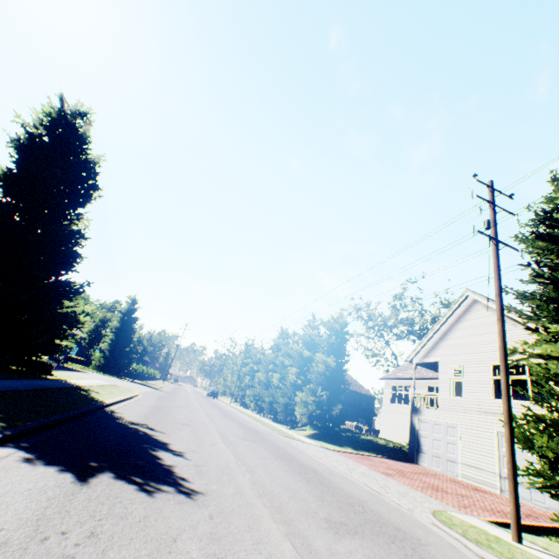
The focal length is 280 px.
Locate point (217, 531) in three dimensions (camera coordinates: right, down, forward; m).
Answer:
(-0.78, 3.18, 3.53)

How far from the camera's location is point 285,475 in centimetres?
743

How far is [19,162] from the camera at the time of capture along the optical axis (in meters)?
13.6

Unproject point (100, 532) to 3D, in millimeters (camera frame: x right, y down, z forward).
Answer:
(-1824, 2582, 2854)

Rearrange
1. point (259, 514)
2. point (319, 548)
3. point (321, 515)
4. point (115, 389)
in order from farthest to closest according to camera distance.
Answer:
point (115, 389) > point (321, 515) > point (259, 514) > point (319, 548)

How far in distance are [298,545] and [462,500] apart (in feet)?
37.1

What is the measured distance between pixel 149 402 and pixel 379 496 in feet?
43.0

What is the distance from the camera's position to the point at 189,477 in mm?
5246

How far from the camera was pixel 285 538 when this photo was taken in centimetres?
385

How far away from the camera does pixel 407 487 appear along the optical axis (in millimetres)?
11141

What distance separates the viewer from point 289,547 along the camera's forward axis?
364cm

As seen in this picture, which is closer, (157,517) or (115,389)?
(157,517)

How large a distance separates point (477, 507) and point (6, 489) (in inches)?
548

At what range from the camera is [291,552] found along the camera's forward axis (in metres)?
3.52

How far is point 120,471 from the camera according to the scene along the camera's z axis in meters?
4.62

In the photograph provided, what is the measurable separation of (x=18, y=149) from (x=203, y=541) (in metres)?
18.1

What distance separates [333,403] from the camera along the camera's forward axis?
72.3 feet

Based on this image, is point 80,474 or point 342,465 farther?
point 342,465

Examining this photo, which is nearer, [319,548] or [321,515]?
[319,548]

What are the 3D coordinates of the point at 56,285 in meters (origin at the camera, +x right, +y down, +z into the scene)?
(-10.46, 0.27, 13.10)

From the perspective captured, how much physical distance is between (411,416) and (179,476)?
64.9ft

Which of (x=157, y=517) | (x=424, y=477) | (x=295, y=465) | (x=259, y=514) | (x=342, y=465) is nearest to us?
(x=157, y=517)

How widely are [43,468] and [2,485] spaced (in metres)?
0.78
